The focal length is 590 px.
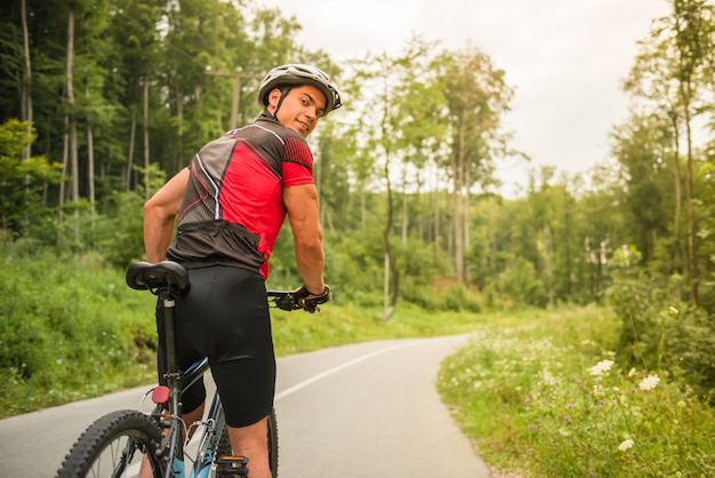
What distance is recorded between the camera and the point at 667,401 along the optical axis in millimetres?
4770

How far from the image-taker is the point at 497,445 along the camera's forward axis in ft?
18.7

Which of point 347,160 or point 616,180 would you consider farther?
point 616,180

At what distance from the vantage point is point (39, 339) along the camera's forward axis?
8016mm

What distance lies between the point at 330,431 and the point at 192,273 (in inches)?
165

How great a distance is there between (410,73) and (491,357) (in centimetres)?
1959

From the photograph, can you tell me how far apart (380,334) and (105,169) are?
23.1 m

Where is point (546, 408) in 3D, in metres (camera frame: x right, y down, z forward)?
(1.77, 1.59, 5.51)

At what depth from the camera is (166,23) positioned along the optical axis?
3381cm

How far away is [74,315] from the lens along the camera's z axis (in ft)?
31.1

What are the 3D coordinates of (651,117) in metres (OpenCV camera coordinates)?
(13.63, -5.64, 27.28)

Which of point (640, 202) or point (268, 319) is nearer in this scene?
point (268, 319)

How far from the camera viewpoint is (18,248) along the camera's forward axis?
12203 mm

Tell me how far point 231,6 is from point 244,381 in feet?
116

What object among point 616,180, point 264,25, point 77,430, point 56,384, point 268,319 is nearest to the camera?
point 268,319

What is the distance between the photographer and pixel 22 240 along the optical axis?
1222 cm

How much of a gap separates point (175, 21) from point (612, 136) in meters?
28.9

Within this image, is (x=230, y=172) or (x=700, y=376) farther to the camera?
(x=700, y=376)

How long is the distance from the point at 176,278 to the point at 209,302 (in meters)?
0.15

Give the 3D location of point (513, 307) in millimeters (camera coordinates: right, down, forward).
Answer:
(11444, 4988, 43219)

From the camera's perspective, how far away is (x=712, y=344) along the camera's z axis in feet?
21.1

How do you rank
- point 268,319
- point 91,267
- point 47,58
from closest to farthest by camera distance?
point 268,319 → point 91,267 → point 47,58

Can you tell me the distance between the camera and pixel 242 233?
2.25 metres
